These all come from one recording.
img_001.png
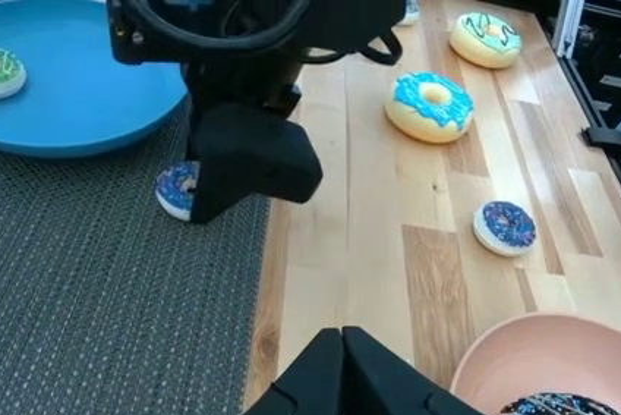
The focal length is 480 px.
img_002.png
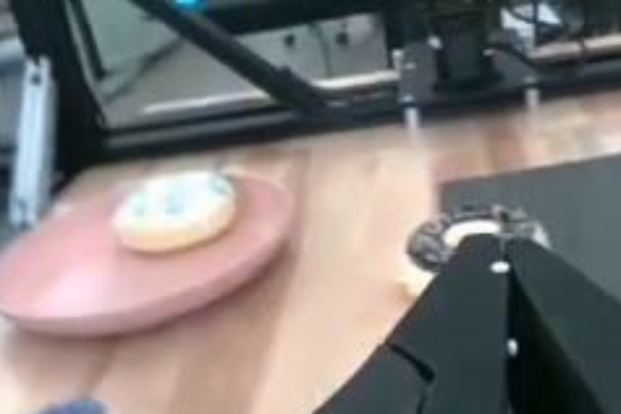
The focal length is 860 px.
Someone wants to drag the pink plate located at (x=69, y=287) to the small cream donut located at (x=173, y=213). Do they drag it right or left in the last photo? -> Right
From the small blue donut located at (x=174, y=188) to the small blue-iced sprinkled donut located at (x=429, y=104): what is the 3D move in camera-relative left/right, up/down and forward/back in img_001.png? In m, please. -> 0.206 metres right, 0.093 metres up, 0.100 metres forward
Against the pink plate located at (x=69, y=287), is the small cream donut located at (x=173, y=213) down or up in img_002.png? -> Up
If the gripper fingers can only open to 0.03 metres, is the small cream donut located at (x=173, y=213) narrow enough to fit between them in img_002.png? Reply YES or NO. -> NO
